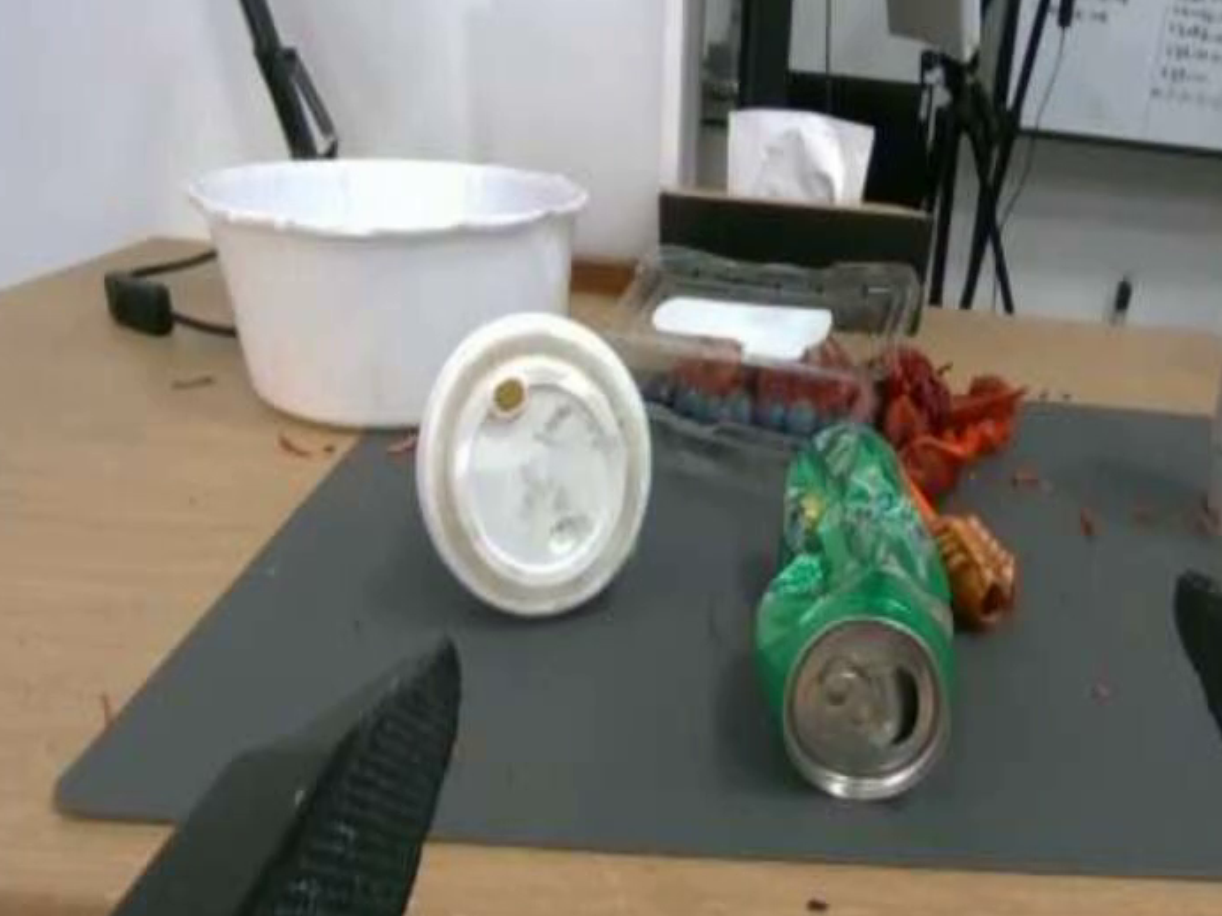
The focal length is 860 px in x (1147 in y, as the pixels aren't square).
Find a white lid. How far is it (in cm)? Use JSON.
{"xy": [531, 446], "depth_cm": 33.2}
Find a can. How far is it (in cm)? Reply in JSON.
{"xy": [856, 618], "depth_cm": 26.3}
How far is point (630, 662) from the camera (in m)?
0.337
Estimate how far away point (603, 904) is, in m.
0.247
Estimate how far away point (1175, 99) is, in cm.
240.9
